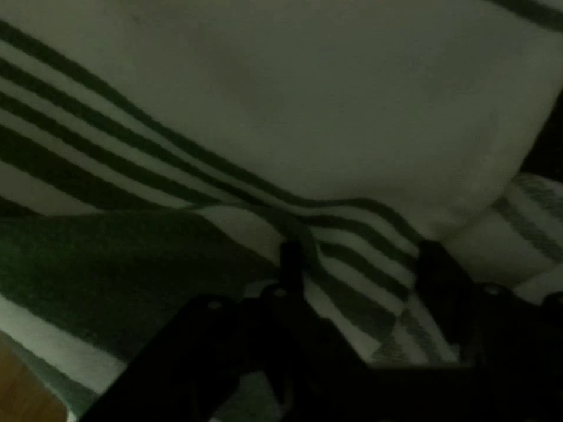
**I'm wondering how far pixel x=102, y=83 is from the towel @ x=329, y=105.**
approx. 7.9 cm

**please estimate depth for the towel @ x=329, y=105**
approx. 14.8 cm

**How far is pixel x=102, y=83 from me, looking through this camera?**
approx. 14.9 cm

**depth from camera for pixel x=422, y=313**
approx. 15.3 cm

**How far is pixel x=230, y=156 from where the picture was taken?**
approx. 15.5 cm

